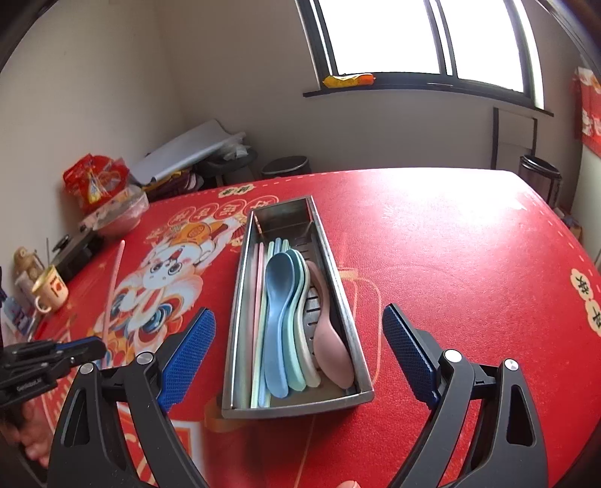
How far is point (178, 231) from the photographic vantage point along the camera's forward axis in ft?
1.48

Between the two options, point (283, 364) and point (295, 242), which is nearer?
point (283, 364)

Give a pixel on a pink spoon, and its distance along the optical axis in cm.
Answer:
(332, 349), 15.2 cm

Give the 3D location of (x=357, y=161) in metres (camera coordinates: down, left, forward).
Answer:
(-0.465, -0.327, 1.145)

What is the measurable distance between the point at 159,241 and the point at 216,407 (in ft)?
1.28

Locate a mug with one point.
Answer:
[51,291]

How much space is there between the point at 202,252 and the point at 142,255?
0.17 metres

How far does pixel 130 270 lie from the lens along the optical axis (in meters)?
0.37

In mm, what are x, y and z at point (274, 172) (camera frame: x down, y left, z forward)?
(-369, 106, 1069)

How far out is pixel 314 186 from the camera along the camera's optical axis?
464mm

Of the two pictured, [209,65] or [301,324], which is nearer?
[301,324]

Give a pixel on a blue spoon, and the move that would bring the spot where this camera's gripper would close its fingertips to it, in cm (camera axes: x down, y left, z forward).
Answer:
(278, 300), offset (1.3, 1.8, 9.1)

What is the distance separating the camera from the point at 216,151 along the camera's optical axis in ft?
3.34

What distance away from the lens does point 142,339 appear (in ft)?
0.76

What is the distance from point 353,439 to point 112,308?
0.39 meters

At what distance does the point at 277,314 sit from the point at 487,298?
0.704ft

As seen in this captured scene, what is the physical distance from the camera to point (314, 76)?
3.015 ft

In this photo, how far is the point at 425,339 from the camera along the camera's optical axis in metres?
0.08

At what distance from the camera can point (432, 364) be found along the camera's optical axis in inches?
2.57

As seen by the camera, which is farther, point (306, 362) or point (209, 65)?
point (209, 65)
